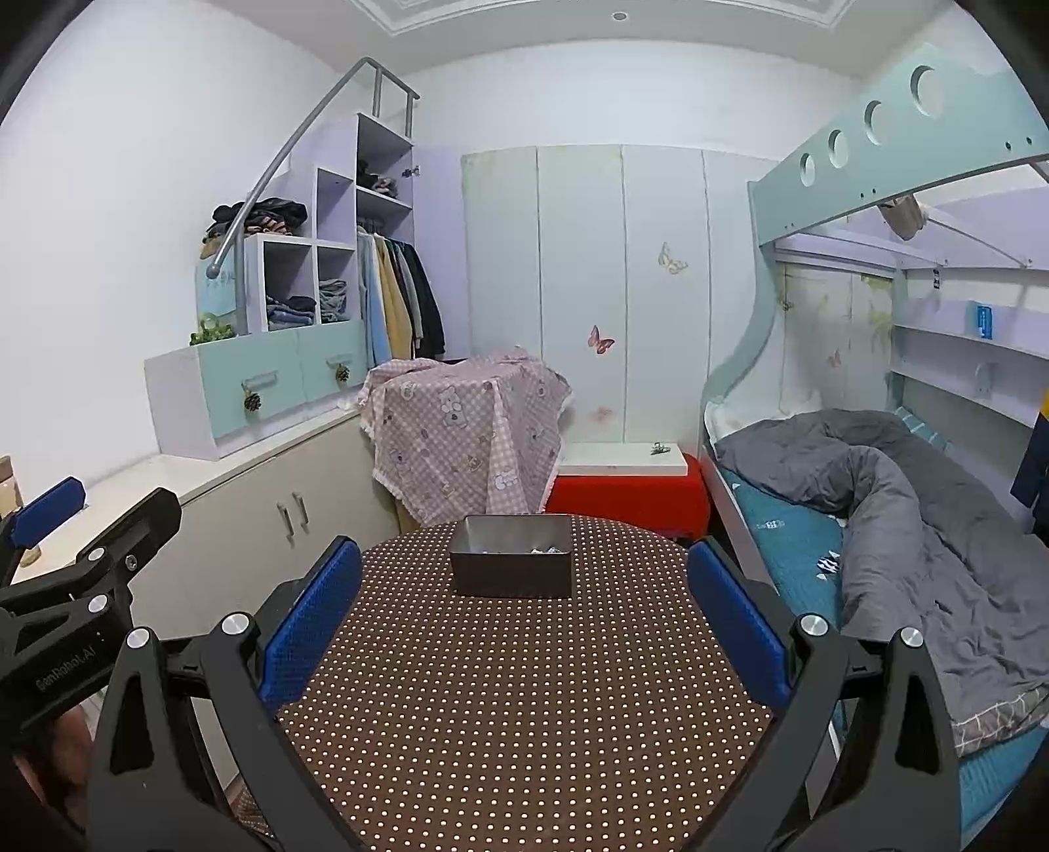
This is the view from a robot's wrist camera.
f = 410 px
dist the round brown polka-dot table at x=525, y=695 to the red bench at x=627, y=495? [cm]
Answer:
136.1 cm
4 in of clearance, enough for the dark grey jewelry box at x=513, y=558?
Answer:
No
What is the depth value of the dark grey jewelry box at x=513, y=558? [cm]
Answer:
43.7 cm
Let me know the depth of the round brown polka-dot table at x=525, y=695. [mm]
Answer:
313 mm
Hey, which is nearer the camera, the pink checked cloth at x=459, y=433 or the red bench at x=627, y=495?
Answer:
The pink checked cloth
